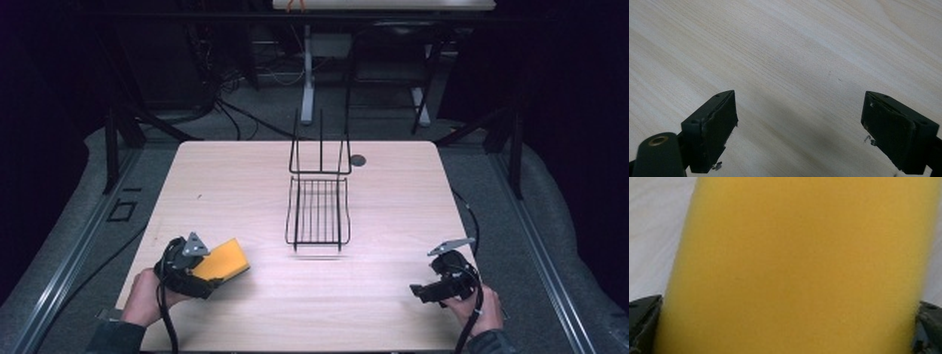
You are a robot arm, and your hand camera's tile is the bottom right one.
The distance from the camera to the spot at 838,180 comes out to 89 mm.
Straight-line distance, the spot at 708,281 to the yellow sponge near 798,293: 23 mm.
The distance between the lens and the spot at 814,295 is 83 mm.
